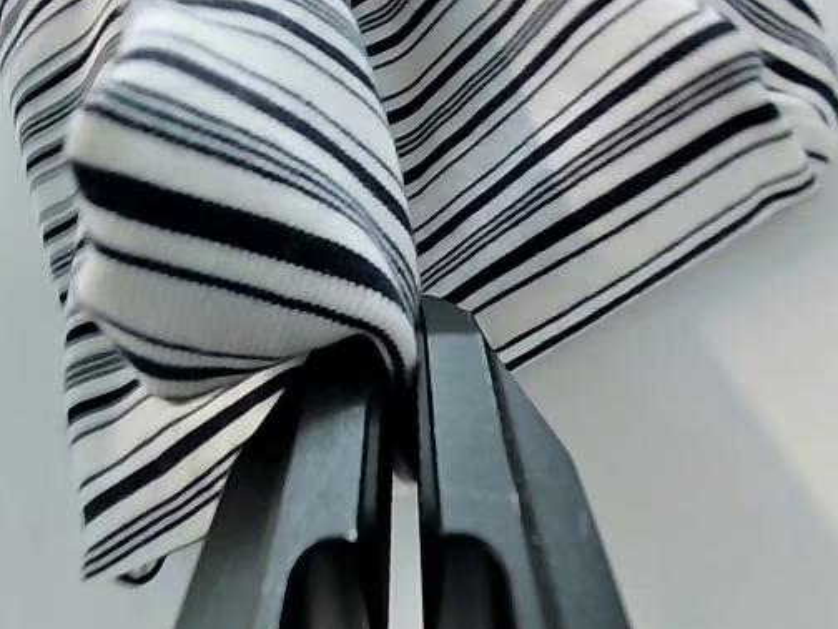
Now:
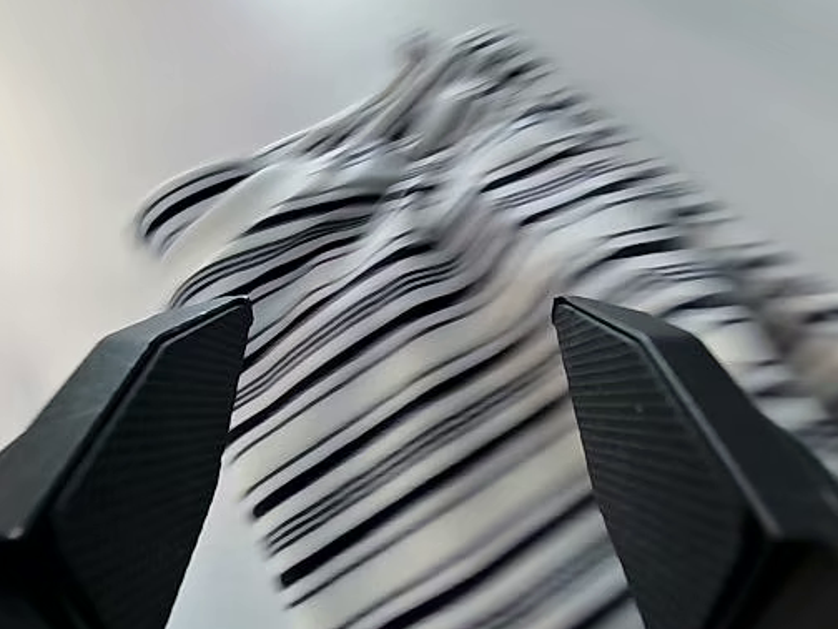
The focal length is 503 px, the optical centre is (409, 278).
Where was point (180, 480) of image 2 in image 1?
on the gripper
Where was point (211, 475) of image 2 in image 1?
on the gripper
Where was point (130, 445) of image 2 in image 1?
on the gripper
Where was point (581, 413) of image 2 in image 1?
on the gripper
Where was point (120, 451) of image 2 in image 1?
on the gripper
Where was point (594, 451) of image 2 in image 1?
on the gripper
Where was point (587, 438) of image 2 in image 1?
on the gripper
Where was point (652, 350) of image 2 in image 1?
on the gripper
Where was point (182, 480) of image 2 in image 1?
on the gripper
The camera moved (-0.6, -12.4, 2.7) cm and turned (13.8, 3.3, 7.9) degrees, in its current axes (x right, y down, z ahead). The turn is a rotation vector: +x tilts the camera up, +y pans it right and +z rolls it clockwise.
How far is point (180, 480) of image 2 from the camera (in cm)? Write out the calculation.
Match in image 1: it moves with the camera, so can't triangulate
Estimated depth: about 7.2 cm
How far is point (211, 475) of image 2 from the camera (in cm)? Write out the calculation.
Match in image 1: it moves with the camera, so can't triangulate
Estimated depth: about 8.4 cm
